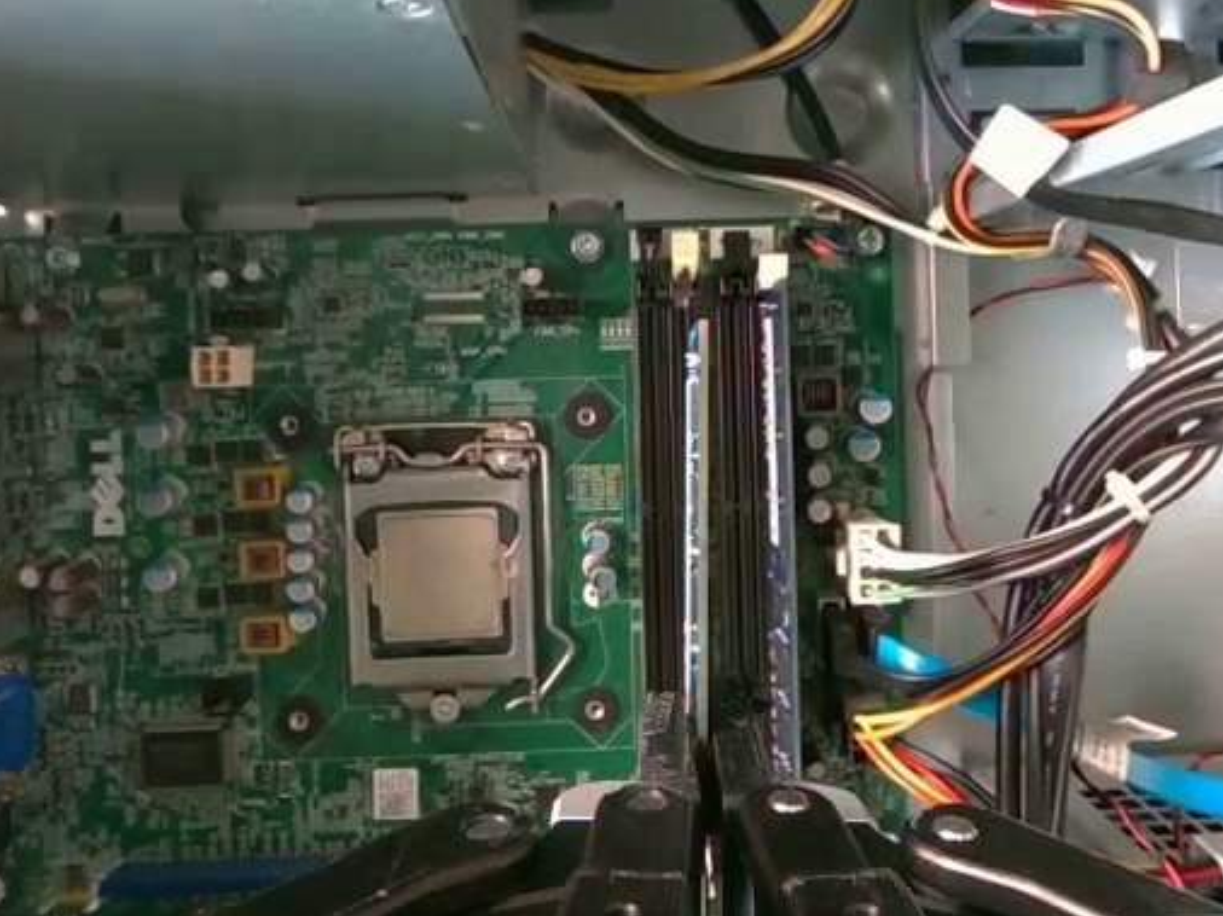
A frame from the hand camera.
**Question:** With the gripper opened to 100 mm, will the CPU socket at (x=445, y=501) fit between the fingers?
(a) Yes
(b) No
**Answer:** (a)

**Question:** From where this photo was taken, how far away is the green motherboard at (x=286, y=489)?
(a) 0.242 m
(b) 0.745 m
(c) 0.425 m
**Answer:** (a)

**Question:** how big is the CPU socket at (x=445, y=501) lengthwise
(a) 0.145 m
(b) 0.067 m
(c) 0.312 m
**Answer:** (b)

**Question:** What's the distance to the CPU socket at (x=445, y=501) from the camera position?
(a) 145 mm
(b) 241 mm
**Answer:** (b)

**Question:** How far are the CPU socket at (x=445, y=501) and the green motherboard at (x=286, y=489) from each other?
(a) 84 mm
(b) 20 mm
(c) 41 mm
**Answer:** (c)

